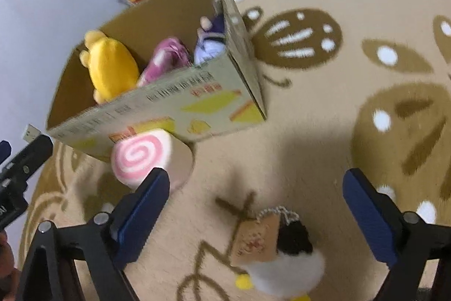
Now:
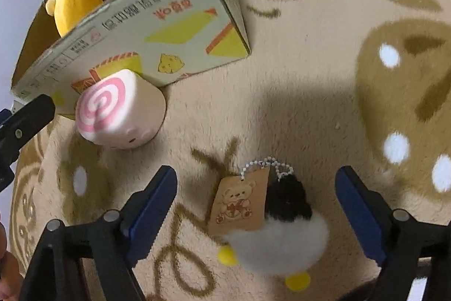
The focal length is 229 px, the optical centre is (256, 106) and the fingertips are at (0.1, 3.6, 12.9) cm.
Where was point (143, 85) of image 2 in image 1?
[176, 144]
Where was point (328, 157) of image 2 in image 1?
[327, 207]
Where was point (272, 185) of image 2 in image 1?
[282, 228]
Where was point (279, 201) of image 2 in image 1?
[288, 240]
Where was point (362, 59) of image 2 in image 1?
[359, 125]
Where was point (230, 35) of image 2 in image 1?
[250, 108]
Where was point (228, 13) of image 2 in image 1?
[250, 92]
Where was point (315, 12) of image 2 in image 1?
[321, 82]
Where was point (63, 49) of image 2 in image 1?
[108, 110]
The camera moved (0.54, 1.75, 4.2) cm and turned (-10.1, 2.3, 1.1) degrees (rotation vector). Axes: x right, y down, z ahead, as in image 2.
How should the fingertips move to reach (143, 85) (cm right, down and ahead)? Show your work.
Same point in image 1: (176, 144)
Lens distortion: too large to triangulate
Estimated depth ≈ 16.8 cm
Right of the camera ≈ -9.1 cm
Down from the camera ≈ -1.7 cm
From the fingertips = (right, down, depth) − fingertips = (-9.1, -1.7, 16.8) − (0.1, 3.6, 12.9) = (-9.2, -5.3, 3.9) cm
If I closed now, would that point be between the fingertips? no
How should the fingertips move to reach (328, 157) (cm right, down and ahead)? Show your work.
Same point in image 1: (327, 207)
Lens distortion: too large to triangulate
Estimated depth ≈ 15.1 cm
Right of the camera ≈ 5.0 cm
Down from the camera ≈ 3.5 cm
From the fingertips = (right, down, depth) − fingertips = (5.0, 3.5, 15.1) − (0.1, 3.6, 12.9) = (4.9, -0.1, 2.2) cm
If I closed now, would that point be between the fingertips? no
